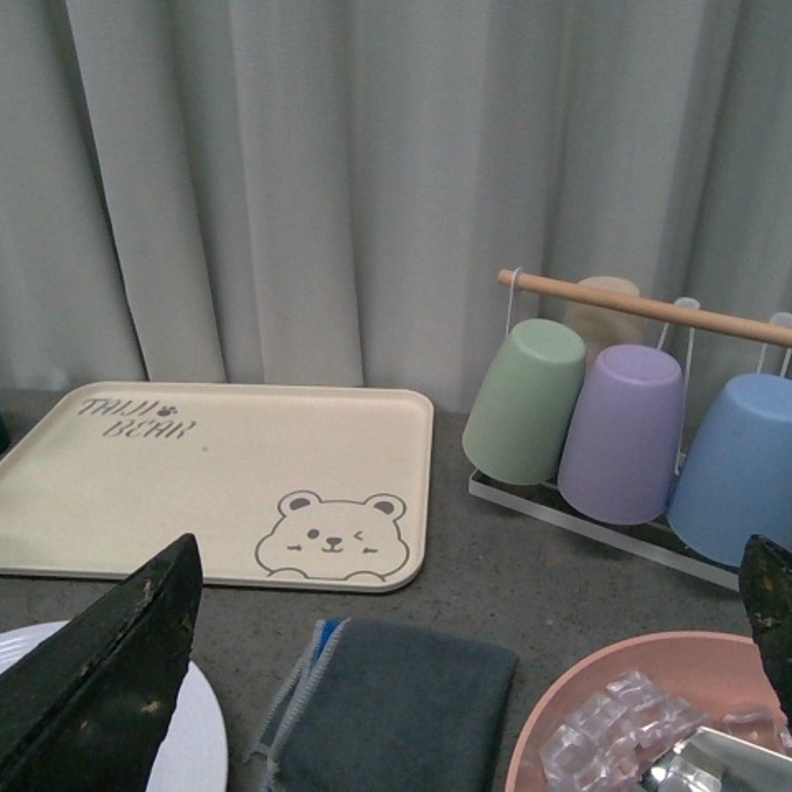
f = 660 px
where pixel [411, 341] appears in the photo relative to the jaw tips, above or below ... above
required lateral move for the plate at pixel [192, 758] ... left
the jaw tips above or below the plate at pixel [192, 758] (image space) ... above
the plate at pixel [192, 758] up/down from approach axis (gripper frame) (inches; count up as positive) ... -10.6
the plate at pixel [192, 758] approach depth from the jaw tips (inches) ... 5.1
